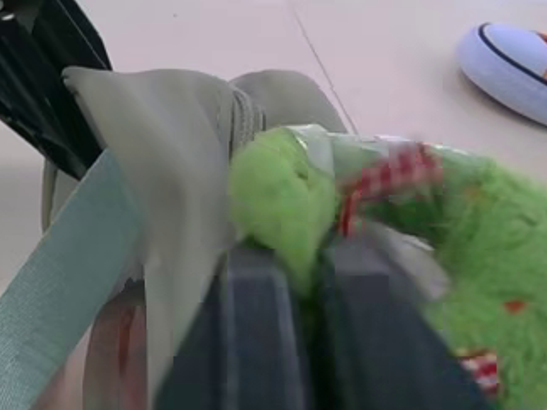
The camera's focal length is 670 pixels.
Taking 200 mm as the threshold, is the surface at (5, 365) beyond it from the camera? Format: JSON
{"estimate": false}
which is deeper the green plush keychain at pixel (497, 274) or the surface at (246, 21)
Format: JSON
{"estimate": "surface at (246, 21)"}
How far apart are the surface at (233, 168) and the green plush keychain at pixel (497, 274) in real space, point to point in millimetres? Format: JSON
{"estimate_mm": 42}
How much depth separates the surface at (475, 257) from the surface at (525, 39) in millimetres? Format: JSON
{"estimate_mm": 388}
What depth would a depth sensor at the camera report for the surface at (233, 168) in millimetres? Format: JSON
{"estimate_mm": 96}
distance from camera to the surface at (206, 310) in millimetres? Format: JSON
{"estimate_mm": 74}
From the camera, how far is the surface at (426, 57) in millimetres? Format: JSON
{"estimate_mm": 549}
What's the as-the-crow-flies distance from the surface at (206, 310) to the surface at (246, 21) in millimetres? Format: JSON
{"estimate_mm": 473}
